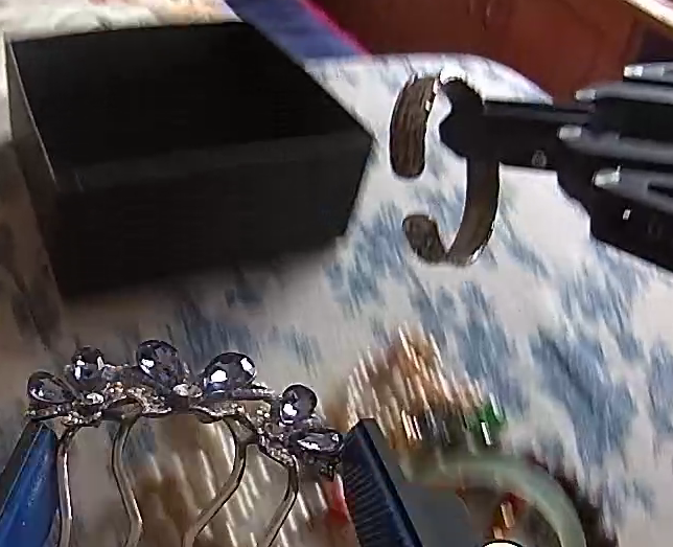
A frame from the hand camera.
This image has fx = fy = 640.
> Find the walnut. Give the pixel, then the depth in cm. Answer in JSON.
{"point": null, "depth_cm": null}
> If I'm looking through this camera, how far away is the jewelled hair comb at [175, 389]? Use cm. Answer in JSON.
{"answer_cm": 11.9}
